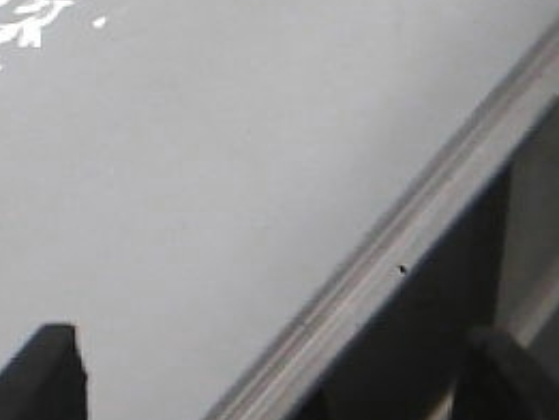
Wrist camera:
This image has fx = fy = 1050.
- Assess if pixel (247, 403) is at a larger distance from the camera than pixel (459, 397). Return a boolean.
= true
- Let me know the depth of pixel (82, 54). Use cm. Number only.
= 25.7
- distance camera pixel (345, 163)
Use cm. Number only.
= 29.7
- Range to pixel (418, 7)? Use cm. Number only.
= 30.5
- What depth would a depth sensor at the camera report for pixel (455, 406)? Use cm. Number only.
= 11.4
